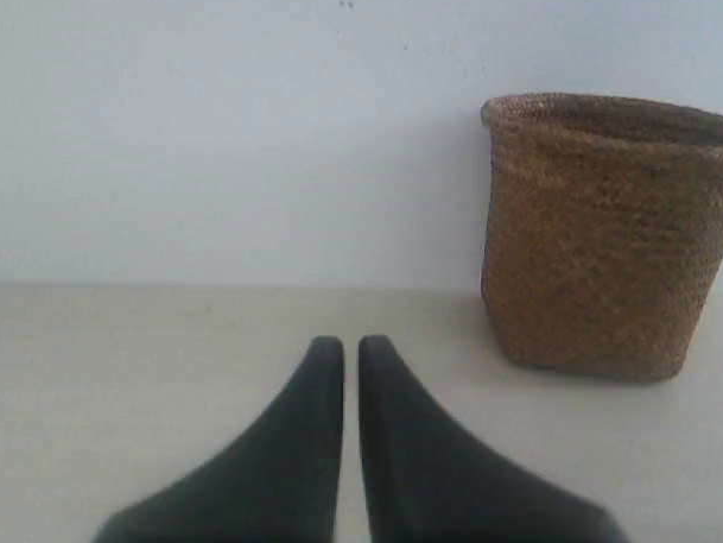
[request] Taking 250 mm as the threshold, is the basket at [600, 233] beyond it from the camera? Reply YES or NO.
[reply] YES.
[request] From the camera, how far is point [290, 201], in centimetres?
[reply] Approx. 67 cm.
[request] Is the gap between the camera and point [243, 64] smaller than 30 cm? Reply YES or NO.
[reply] NO.
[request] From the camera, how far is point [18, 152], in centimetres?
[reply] Approx. 63 cm.
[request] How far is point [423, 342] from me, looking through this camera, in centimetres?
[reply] Approx. 61 cm.
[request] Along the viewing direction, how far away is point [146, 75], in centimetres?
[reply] Approx. 60 cm.
